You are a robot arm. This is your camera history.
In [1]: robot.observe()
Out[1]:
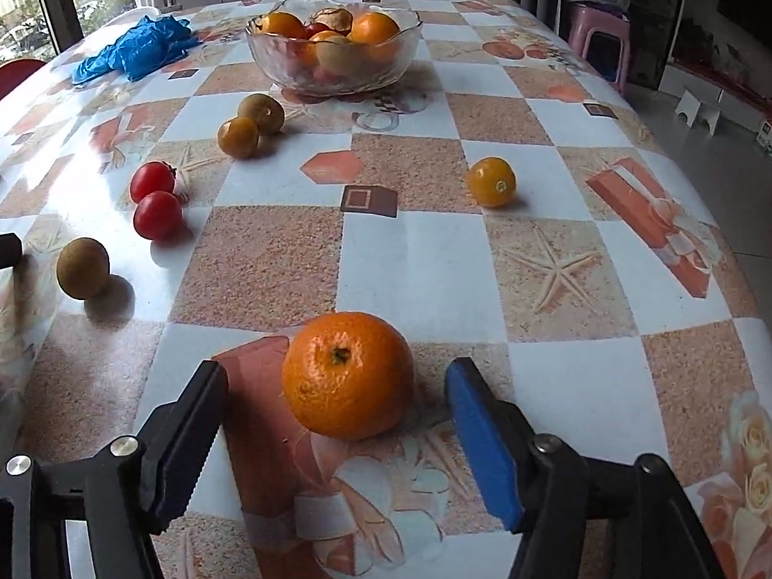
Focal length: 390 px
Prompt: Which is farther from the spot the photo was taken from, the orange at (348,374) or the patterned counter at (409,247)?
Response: When the orange at (348,374) and the patterned counter at (409,247) are compared by camera distance, the farther is the patterned counter.

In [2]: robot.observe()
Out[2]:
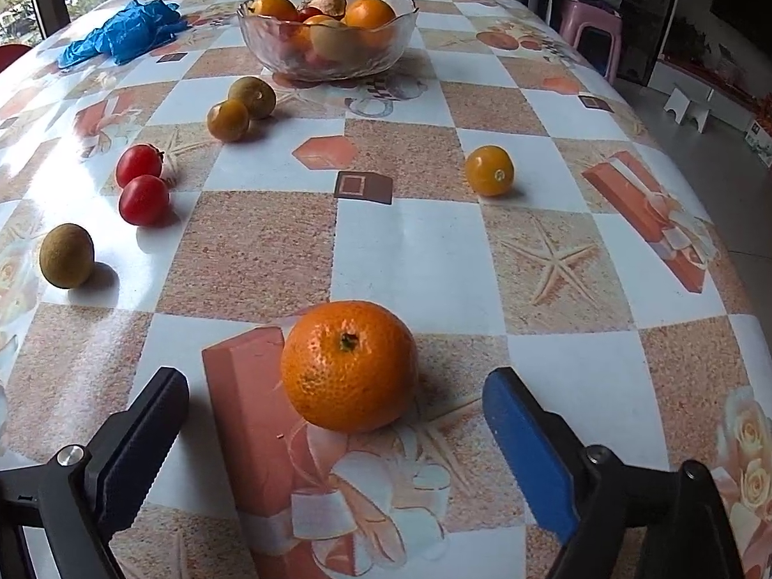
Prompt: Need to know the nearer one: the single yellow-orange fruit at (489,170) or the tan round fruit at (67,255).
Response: When the single yellow-orange fruit at (489,170) and the tan round fruit at (67,255) are compared by distance to the camera, the closer is the tan round fruit.

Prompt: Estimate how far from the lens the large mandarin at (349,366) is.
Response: The large mandarin at (349,366) is at a depth of 0.092 m.

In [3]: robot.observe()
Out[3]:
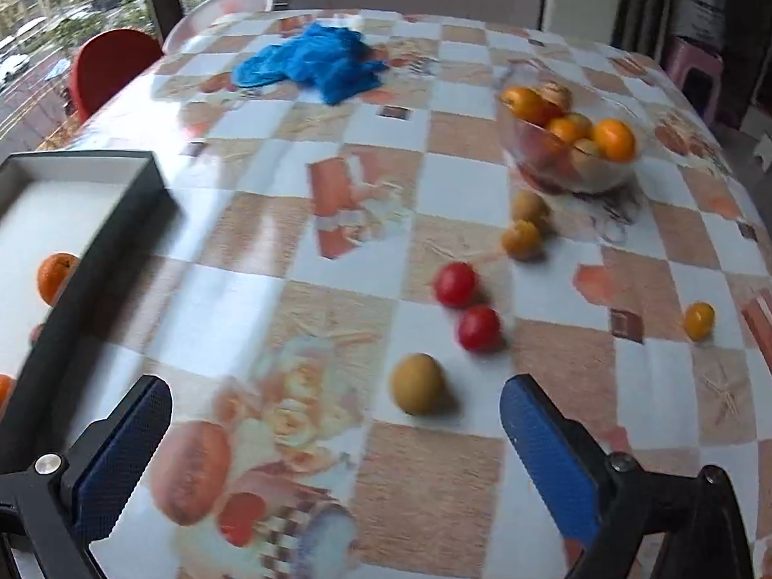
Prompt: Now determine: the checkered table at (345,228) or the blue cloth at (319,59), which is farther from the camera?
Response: Comparing how far the checkered table at (345,228) and the blue cloth at (319,59) are from the camera, the farther is the blue cloth.

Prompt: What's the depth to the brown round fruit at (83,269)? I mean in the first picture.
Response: As far as I can tell, the brown round fruit at (83,269) is 0.137 m from the camera.

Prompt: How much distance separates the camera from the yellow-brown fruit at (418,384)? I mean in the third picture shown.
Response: The distance between the camera and the yellow-brown fruit at (418,384) comes out to 0.155 m.

